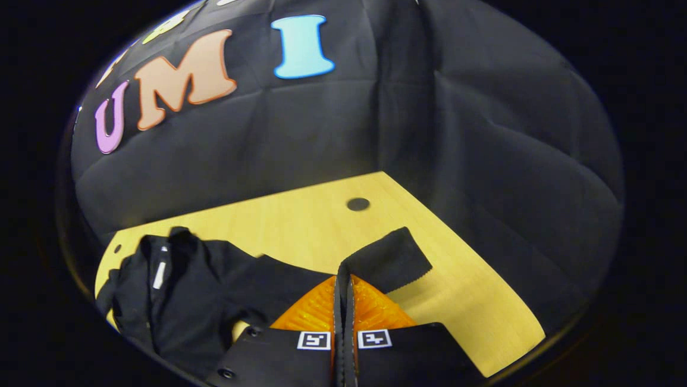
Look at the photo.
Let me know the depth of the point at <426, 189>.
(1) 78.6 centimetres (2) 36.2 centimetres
1
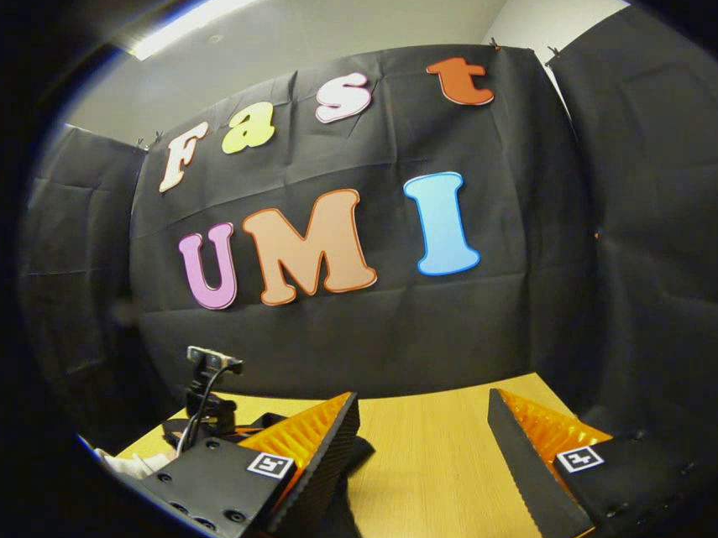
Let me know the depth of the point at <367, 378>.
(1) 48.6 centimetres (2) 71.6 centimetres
2
